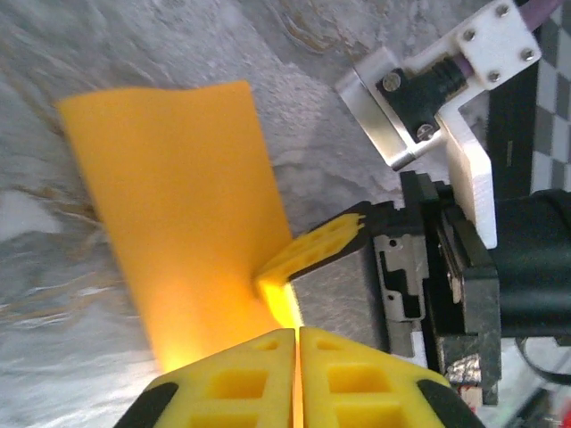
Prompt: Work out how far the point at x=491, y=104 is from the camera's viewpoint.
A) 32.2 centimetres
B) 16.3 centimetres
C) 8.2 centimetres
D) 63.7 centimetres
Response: A)

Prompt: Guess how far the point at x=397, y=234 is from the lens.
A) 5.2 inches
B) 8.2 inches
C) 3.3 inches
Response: A)

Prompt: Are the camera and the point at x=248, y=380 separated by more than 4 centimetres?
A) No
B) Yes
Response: B)

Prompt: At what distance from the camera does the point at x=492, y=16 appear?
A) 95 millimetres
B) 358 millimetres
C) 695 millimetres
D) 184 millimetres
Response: A)

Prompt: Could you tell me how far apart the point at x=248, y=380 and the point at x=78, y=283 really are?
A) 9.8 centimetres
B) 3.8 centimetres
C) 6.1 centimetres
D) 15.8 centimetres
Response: A)

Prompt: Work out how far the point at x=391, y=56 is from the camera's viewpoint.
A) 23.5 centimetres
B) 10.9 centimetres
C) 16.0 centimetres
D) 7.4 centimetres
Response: B)

